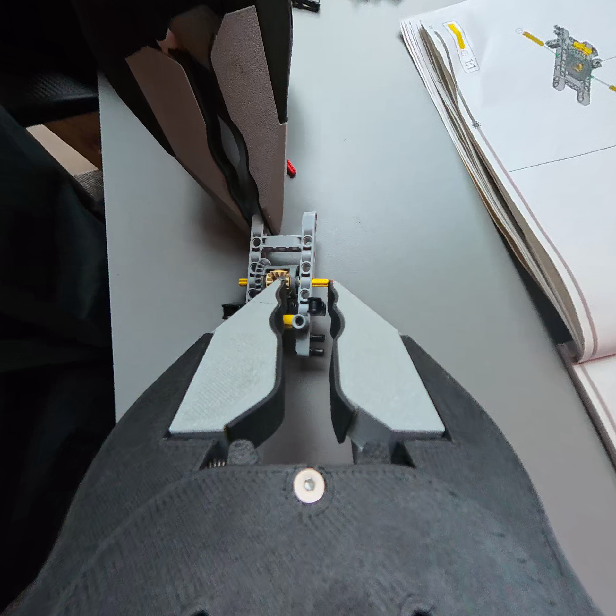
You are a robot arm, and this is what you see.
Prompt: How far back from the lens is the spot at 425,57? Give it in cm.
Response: 19.0 cm

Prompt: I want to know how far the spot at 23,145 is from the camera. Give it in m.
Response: 0.165 m

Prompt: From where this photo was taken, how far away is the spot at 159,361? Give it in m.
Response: 0.169 m

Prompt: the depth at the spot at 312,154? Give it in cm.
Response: 18.6 cm

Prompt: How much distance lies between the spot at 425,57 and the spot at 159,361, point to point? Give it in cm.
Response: 28.7 cm

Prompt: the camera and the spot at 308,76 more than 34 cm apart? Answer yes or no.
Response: no

